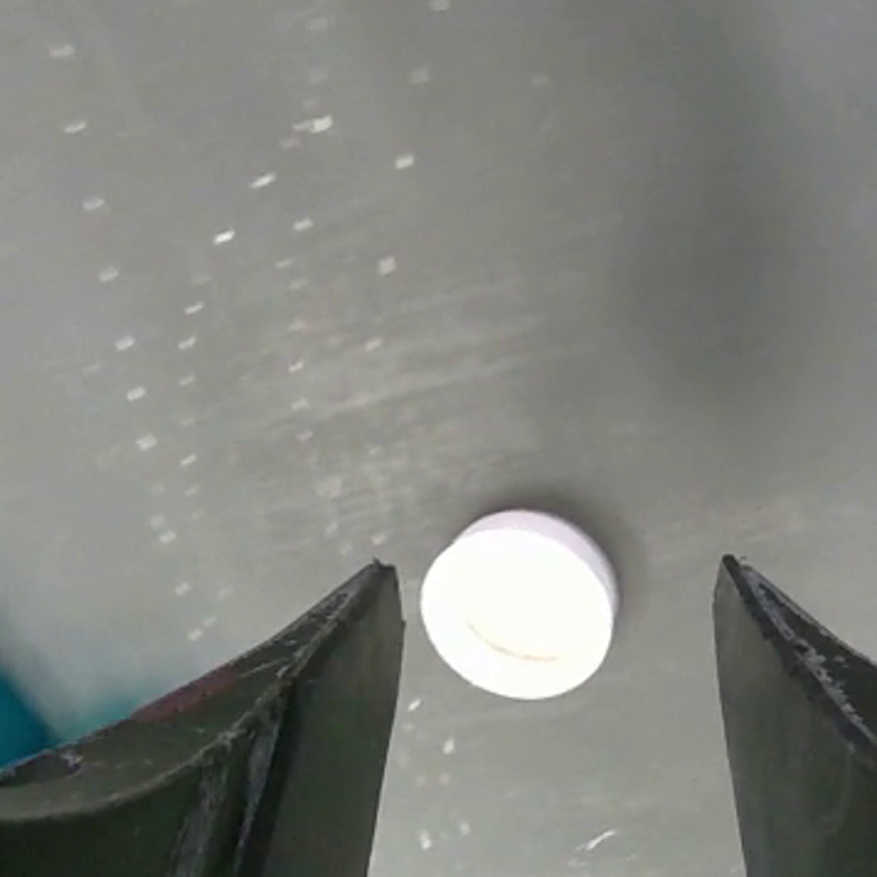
Fingertips: closer than 30 mm to the white cap near column 521, row 592?
Answer: no
